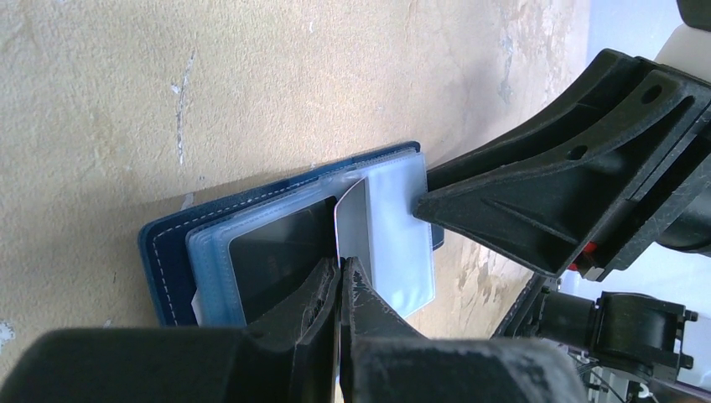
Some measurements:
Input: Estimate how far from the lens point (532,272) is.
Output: 47 centimeters
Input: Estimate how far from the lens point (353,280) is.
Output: 11 centimeters
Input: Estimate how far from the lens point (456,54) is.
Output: 24 centimeters
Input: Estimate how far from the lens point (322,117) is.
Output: 16 centimeters
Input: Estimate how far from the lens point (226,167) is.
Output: 13 centimeters
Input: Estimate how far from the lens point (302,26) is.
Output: 14 centimeters
